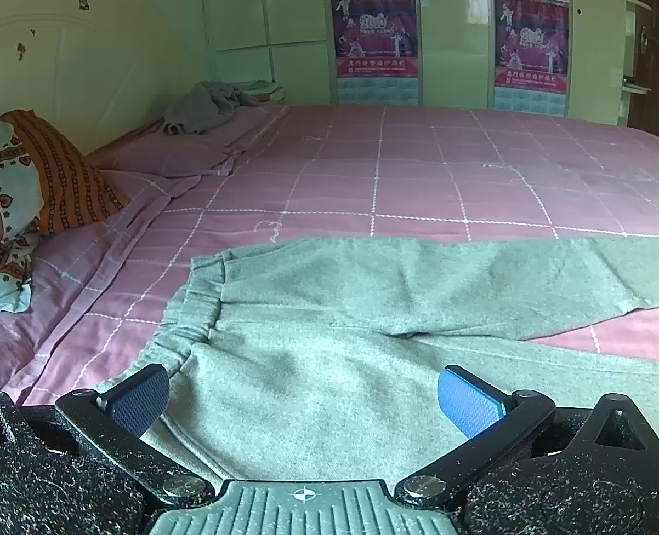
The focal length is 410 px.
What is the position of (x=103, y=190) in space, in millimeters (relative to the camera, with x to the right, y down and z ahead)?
(-450, -157, 725)

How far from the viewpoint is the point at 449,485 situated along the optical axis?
6.3cm

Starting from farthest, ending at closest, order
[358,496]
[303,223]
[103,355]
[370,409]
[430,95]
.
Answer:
[430,95]
[303,223]
[103,355]
[370,409]
[358,496]

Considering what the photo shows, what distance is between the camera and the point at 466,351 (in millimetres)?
422

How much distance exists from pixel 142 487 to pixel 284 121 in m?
1.320

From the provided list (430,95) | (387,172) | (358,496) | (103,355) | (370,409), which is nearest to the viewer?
(358,496)

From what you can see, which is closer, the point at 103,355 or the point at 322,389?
the point at 322,389

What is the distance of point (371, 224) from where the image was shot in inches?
26.23

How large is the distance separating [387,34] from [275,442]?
74.68 inches

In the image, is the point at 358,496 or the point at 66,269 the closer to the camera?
the point at 358,496

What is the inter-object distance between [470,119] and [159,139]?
963 millimetres

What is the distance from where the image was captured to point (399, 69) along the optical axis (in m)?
1.802

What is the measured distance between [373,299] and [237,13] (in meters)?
1.850

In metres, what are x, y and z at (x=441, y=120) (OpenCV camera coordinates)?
(0.357, -0.466, 1.214)

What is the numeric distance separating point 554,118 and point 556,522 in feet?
5.223

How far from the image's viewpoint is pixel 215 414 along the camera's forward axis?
14.37 inches

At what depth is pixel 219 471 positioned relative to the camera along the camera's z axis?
307 mm

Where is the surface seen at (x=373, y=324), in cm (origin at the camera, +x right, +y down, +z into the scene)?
(4.9, 6.4, 45.2)

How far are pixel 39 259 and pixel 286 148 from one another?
66.8cm

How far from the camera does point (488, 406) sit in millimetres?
102

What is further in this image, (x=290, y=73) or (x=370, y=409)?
(x=290, y=73)

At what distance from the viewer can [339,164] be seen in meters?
0.883

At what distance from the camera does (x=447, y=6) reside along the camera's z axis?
5.232 feet
